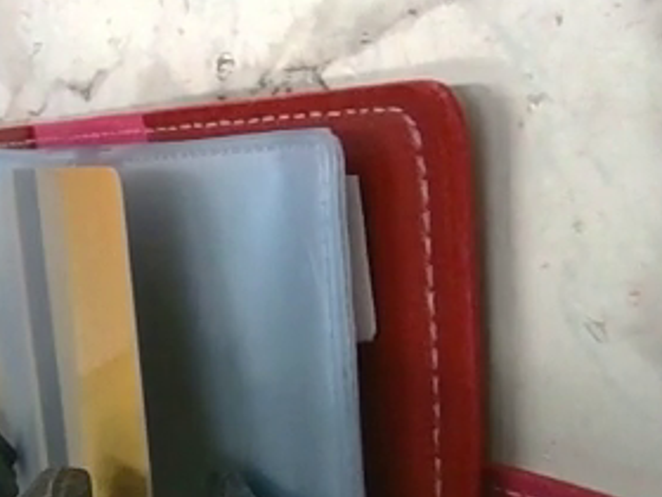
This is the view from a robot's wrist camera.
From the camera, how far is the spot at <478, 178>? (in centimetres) It's about 11.1 centimetres away.
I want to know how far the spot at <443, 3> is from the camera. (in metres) Roughly 0.112 metres.
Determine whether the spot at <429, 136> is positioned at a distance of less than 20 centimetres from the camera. yes
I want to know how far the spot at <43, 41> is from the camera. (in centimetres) About 17.9 centimetres.
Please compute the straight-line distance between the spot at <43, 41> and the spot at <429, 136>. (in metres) Around 0.097 metres, point to point.
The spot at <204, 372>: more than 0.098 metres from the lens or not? yes
